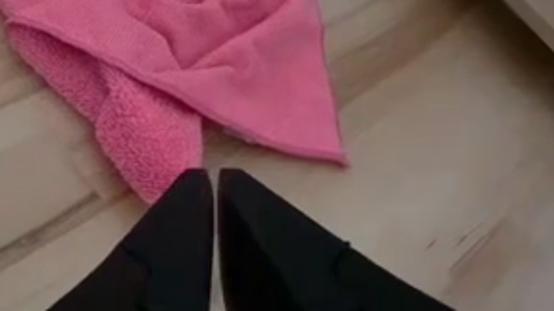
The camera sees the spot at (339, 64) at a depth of 42 centimeters.
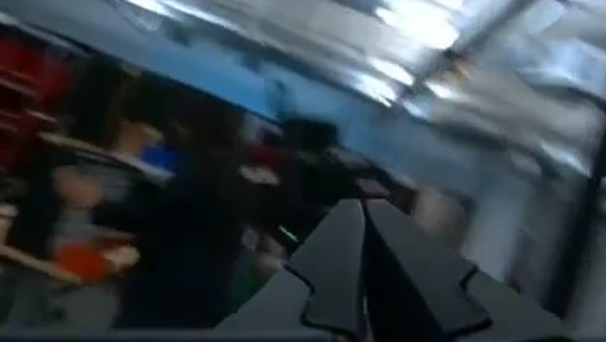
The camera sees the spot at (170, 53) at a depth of 489 centimeters.
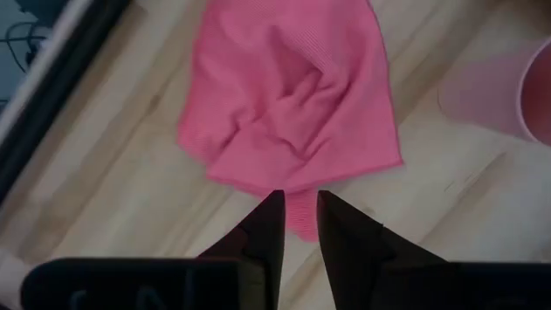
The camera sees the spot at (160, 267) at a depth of 3 centimeters.
